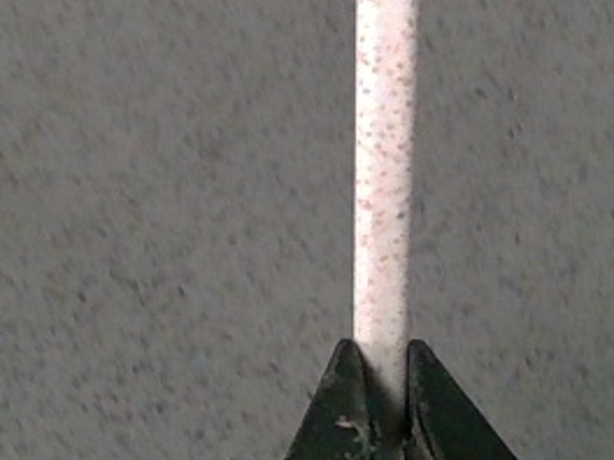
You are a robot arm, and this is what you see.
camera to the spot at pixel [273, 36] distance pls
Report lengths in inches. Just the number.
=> 14.6
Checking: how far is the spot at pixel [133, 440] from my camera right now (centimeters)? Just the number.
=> 28.6
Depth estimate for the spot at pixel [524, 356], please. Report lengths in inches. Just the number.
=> 11.1
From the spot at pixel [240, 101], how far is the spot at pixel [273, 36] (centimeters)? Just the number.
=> 3.6
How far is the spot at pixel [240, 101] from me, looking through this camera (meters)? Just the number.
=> 0.354
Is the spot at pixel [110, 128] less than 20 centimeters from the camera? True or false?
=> False.
